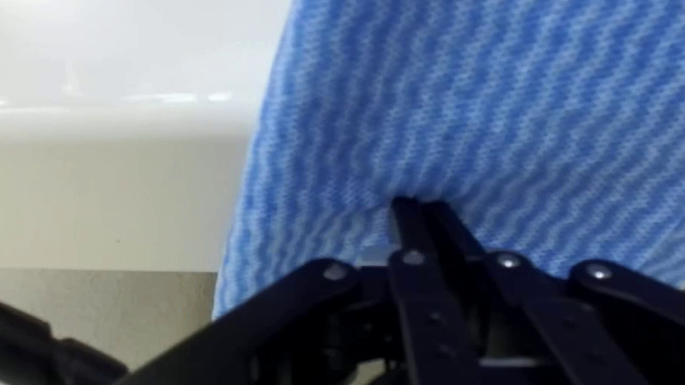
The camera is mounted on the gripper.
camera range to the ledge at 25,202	8 in
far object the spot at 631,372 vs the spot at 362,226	The spot at 362,226
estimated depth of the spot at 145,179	7 in
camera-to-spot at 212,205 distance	7 in
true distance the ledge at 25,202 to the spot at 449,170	6 in
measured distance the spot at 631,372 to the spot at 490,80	3 in
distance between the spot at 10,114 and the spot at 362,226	5 in
